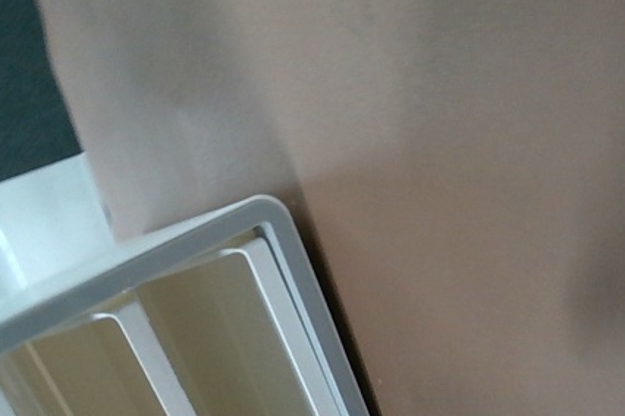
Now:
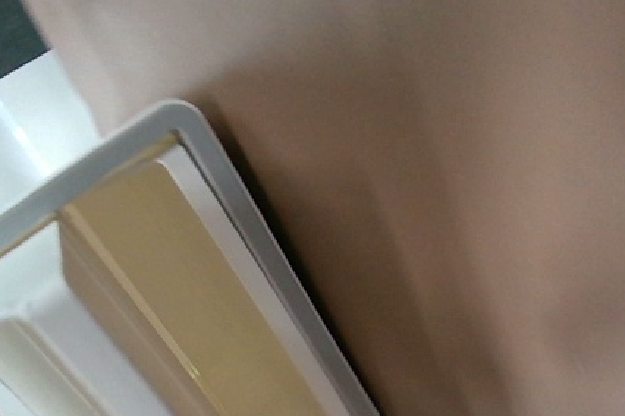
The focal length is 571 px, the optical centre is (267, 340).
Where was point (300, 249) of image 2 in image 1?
[363, 351]
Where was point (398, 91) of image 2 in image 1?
[571, 187]
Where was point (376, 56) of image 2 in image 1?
[552, 154]
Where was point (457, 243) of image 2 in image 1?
[604, 339]
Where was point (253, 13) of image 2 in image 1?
[392, 117]
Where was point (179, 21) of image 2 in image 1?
[283, 125]
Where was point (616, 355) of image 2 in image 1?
out of view
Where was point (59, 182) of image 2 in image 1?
[147, 256]
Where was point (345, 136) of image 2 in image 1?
[477, 233]
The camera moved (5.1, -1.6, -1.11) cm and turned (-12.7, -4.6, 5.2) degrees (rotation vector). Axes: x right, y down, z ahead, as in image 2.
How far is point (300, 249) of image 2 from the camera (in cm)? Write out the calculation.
In image 1: (363, 351)
Lens distortion: small
Corrected for the turn = (363, 351) rotated by (12.7, 4.6, -5.2) degrees = (408, 211)
Parallax in x = 408 - 300 = 108 px
Pixels from centre = 408 - 267 = 141 px
Depth = (focal length * move right - pixels from centre * move ahead) / parallax = (571 * 5.1 - 141 * (-1.11)) / 108 = (2912.1 - (-156.51)) / 108 = 3068.61 / 108 = 28.4 cm
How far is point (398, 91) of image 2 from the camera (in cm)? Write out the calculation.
In image 1: (571, 187)
Lens distortion: small
Corrected for the turn = (571, 187) rotated by (12.7, 4.6, -5.2) degrees = (643, -7)
Parallax in x = 643 - 398 = 245 px
Pixels from centre = 643 - 267 = 376 px
Depth = (focal length * move right - pixels from centre * move ahead) / parallax = (571 * 5.1 - 376 * (-1.11)) / 245 = (2912.1 - (-417.36)) / 245 = 3329.46 / 245 = 13.6 cm
